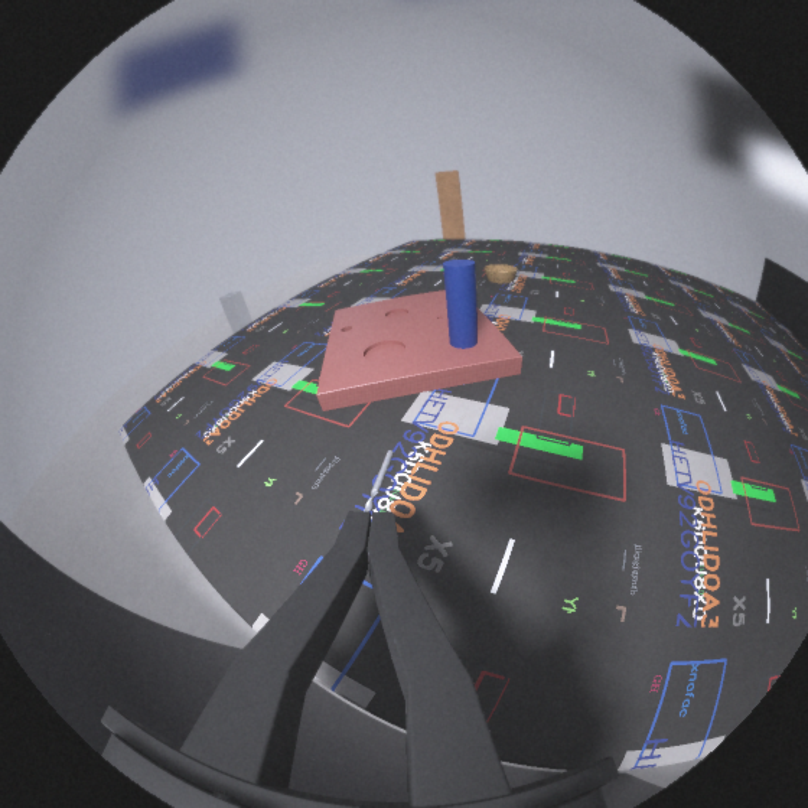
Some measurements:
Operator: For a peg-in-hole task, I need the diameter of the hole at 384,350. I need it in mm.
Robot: Around 36 mm
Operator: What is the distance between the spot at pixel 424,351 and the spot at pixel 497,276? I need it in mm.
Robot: Around 239 mm
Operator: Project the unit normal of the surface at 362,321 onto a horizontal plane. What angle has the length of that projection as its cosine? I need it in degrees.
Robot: Around 90°
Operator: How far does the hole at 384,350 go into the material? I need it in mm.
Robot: Around 4 mm
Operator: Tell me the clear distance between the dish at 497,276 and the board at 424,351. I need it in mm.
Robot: Around 86 mm
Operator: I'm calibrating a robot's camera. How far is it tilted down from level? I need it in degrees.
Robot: Around 40°
